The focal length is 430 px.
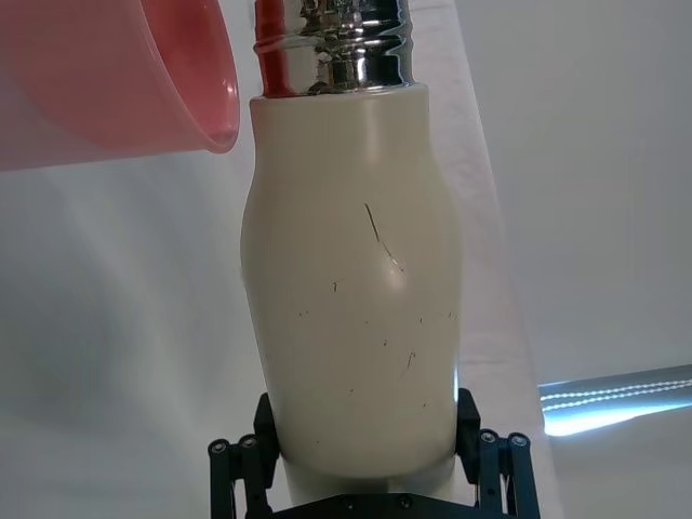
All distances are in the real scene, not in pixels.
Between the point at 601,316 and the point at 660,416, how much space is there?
202 millimetres

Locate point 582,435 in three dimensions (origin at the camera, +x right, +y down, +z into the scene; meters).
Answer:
(0.396, 0.287, 0.718)

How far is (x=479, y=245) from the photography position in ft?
1.851

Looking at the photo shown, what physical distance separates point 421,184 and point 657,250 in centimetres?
78.4

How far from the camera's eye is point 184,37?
133 mm

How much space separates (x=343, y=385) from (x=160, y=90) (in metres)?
0.085

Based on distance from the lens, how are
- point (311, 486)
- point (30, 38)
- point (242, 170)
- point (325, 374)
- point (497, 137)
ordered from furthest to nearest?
point (497, 137), point (242, 170), point (311, 486), point (325, 374), point (30, 38)

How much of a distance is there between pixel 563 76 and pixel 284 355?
73.3cm

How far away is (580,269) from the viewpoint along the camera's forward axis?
710mm

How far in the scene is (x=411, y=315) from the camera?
112mm

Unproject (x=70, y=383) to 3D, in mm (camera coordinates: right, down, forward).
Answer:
(-102, 43, 155)

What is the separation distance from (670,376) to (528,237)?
35.4 cm

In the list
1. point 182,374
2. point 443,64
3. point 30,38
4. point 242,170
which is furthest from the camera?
point 443,64

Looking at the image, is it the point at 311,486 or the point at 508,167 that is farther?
the point at 508,167

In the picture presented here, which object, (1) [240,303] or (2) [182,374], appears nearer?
(2) [182,374]

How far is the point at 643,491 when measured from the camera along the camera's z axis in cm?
72.2

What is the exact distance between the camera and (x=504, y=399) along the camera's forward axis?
537mm

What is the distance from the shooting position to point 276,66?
0.319ft

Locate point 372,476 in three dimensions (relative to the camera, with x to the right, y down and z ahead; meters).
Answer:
(0.007, 0.066, 0.133)

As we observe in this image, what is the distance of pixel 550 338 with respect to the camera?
0.724 m

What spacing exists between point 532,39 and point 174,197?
2.113ft

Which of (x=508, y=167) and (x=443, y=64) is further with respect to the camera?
(x=508, y=167)

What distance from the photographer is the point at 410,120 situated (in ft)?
0.325
